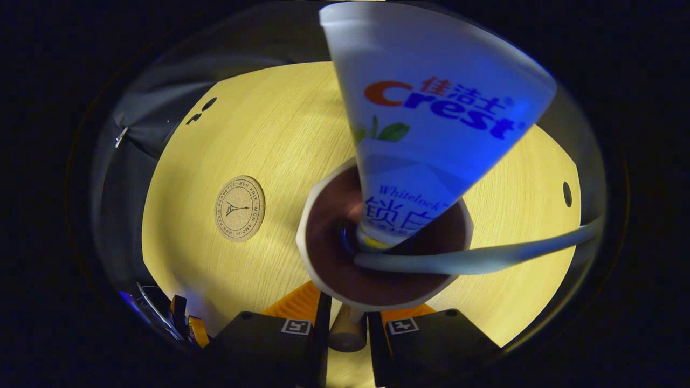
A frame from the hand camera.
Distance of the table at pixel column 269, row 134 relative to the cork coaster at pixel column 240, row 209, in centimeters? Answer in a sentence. The estimated distance from the table at pixel column 269, row 134 to the cork coaster at pixel column 240, row 209 is 12.3 centimeters.
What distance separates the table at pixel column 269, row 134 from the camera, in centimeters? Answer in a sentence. The estimated depth of the table at pixel column 269, row 134 from the camera is 21.4 centimeters.
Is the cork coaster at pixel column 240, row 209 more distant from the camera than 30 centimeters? No
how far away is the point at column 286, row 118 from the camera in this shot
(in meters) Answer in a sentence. Looking through the camera, the point at column 286, row 118 is about 0.217 meters away.
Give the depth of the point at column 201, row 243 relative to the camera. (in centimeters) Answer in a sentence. From where the picture was taken, the point at column 201, row 243 is about 19.3 centimeters away.
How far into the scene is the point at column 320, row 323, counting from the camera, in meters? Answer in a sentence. The point at column 320, row 323 is at a depth of 0.070 meters.
